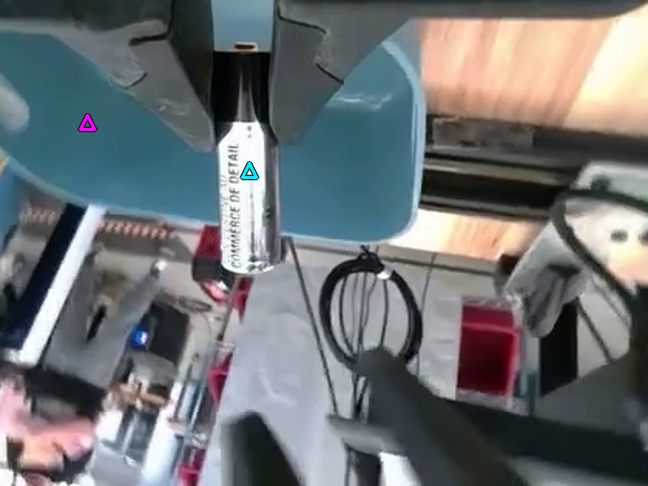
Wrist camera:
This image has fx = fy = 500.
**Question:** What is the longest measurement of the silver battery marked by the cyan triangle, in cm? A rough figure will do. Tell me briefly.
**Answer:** 5 cm.

